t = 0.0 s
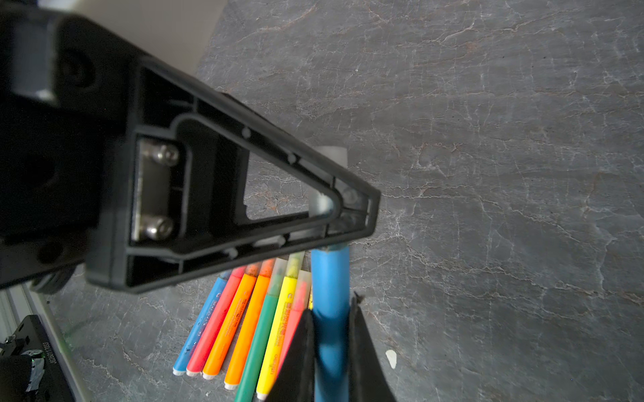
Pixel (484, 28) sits 10.9 inches from the camera.
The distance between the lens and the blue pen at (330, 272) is 3.3 inches.
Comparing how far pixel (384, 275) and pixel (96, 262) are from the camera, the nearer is pixel (96, 262).
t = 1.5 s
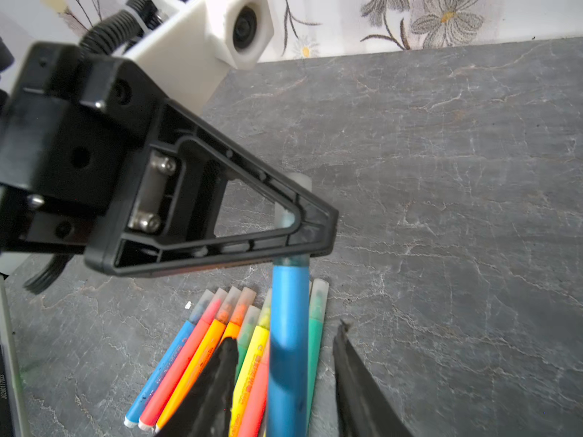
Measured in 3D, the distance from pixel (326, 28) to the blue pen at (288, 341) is 23.4 inches.
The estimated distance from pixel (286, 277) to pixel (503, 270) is 8.3 inches.
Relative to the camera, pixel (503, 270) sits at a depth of 8.2 inches.
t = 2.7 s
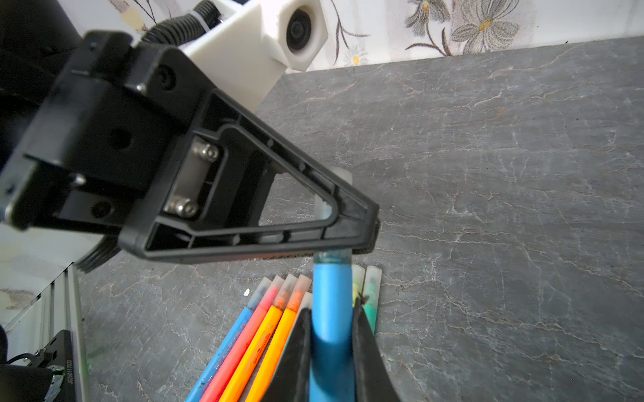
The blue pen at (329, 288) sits 3.4 inches from the camera.
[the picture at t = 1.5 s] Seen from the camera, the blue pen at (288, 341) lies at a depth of 3.4 inches.
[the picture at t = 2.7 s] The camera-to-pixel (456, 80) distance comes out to 14.6 inches.
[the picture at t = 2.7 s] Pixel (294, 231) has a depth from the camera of 3.3 inches.
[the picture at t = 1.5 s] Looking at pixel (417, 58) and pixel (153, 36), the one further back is pixel (417, 58).
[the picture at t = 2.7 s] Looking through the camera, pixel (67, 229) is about 2.9 inches away.
